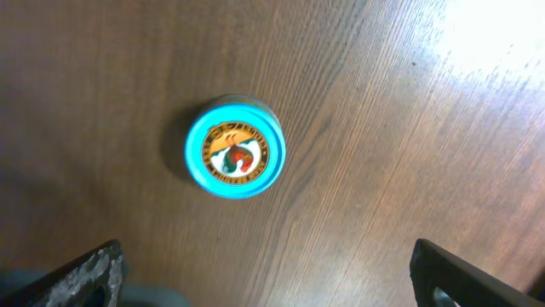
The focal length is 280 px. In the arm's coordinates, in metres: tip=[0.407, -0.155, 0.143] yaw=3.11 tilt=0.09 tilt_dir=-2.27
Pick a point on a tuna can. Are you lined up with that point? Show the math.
Tuna can: pixel (235, 143)
Where the gripper would land: (262, 146)
Gap right in the image ≈ -0.019 m
Gap up in the image ≈ 0.002 m
Image right, in the arm's axes = (cos(yaw), sin(yaw)) = (cos(3.11), sin(3.11)) = (-1.000, 0.032)
Image up, in the arm's axes = (-sin(yaw), cos(yaw)) = (-0.032, -1.000)
Move = gap right × image right + gap up × image up = -0.019 × (-1.000, 0.032) + 0.002 × (-0.032, -1.000) = (0.019, -0.003) m
Target = tip + move = (0.407, -0.155) + (0.019, -0.003) = (0.426, -0.158) m
Length of the move = √(0.019² + (-0.003)²) = 0.019 m
Lined up (within 0.02 m)? 0.019 < 0.02, so yes
